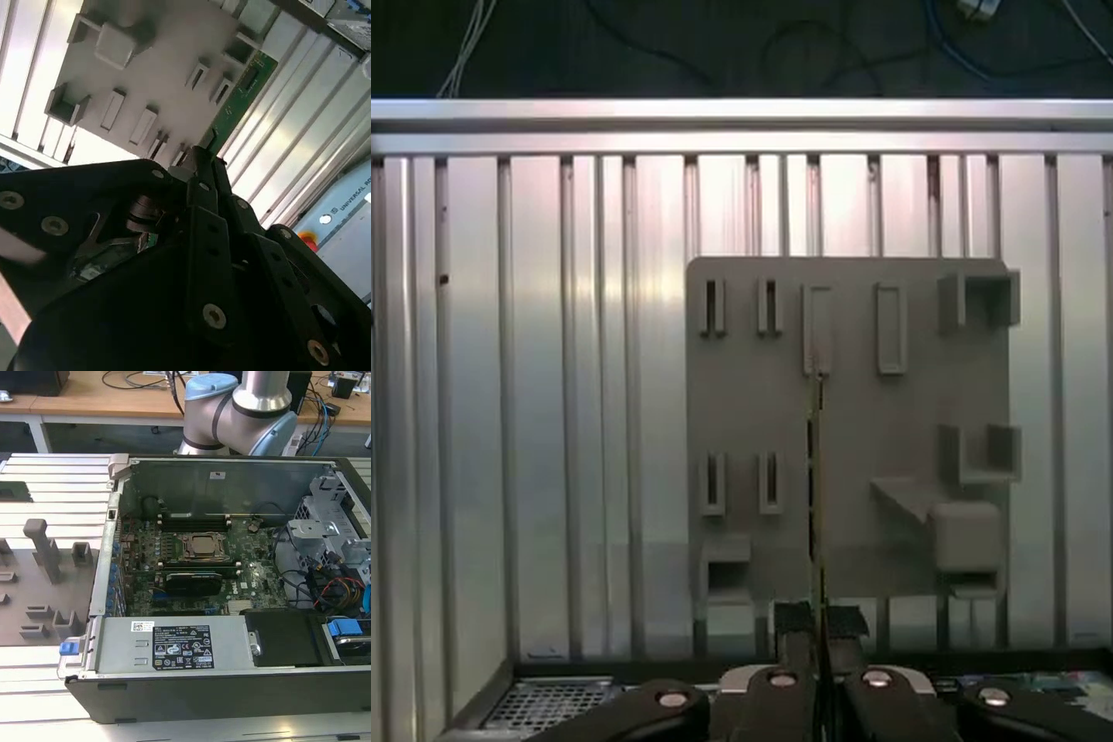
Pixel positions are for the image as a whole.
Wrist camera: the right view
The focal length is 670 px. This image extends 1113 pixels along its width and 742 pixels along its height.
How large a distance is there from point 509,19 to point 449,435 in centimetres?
114.1

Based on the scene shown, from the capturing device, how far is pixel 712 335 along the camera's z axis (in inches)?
16.58

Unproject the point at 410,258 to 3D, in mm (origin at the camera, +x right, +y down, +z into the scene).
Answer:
(-212, -72, 434)

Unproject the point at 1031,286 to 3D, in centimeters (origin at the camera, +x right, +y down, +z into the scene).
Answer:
(19.1, -5.6, 43.0)

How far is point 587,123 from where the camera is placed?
0.43 m

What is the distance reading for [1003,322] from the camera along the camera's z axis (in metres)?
0.40

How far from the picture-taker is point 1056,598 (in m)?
0.42

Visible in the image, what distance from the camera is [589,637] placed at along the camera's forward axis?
0.43 meters

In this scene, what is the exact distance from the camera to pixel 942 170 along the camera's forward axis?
16.98 inches

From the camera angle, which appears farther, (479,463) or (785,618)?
(479,463)

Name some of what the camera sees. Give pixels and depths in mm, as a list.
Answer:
- grey fixture plate (910, 421): 420 mm
- slatted table (540, 387): 428 mm

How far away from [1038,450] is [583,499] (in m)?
0.30

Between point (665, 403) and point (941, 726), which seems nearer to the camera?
point (941, 726)

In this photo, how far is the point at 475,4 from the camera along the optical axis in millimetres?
1291

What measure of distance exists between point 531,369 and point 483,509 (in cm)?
9.4

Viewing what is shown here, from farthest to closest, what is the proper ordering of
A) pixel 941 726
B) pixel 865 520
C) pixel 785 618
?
pixel 865 520, pixel 785 618, pixel 941 726

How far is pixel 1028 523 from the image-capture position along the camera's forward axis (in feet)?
1.40

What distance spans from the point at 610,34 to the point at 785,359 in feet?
3.61
